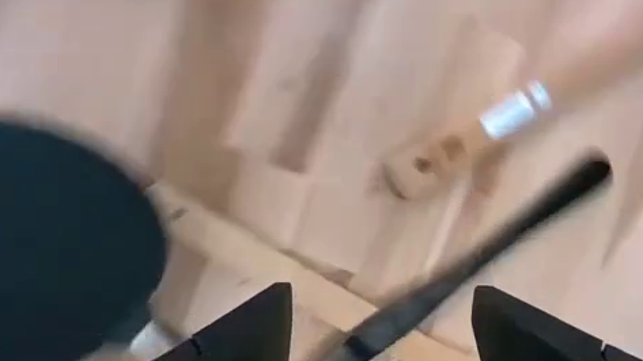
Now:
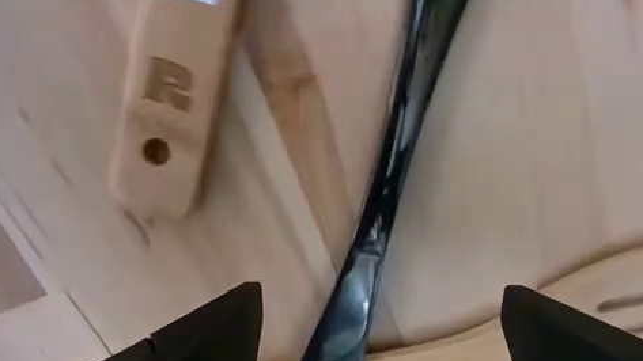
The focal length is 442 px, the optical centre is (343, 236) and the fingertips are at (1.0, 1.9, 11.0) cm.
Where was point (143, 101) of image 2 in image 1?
[439, 145]
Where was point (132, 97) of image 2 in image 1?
[436, 139]
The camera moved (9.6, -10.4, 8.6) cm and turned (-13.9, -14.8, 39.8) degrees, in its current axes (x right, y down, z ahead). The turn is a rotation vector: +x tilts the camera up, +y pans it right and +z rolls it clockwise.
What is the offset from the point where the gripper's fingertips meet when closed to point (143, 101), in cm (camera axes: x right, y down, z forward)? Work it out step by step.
Match in image 1: (439, 145)
Lens distortion: small
Without the rotation = (439, 145) rotated by (13.9, 14.8, -39.8) degrees = (436, -71)
Parallax in x = 436 - 143 = 293 px
Pixels from centre = 436 - 343 = 93 px
Depth = (focal length × move right - pixels from centre × move ahead) / parallax = (442 × 9.6 - 93 × 8.6) / 293 = (4243.2 - 799.8) / 293 = 3443.4 / 293 = 11.8 cm
Right of the camera = (x - centre x) × depth / focal length = (143 - 343) × 11.8 / 442 = -5.3 cm
Down from the camera = (y - centre y) × depth / focal length = (101 - 236) × 11.8 / 442 = -3.6 cm
From the fingertips = (right, down, depth) - fingertips = (-5.3, -3.6, 11.8) - (1.0, 1.9, 11.0) = (-6.3, -5.5, 0.8) cm
Between the fingers? no
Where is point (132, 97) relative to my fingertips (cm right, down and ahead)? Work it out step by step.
Match in image 1: (436, 139)
Lens distortion: small
Without the rotation = (436, 139) rotated by (13.9, 14.8, -39.8) degrees = (429, -74)
Parallax in x = 429 - 132 = 297 px
Pixels from centre = 429 - 343 = 86 px
Depth = (focal length × move right - pixels from centre × move ahead) / parallax = (442 × 9.6 - 86 × 8.6) / 297 = (4243.2 - 739.6) / 297 = 3503.6 / 297 = 11.8 cm
Right of the camera = (x - centre x) × depth / focal length = (132 - 343) × 11.8 / 442 = -5.6 cm
Down from the camera = (y - centre y) × depth / focal length = (97 - 236) × 11.8 / 442 = -3.7 cm
From the fingertips = (right, down, depth) - fingertips = (-5.6, -3.7, 11.8) - (1.0, 1.9, 11.0) = (-6.6, -5.6, 0.8) cm
Between the fingers? no
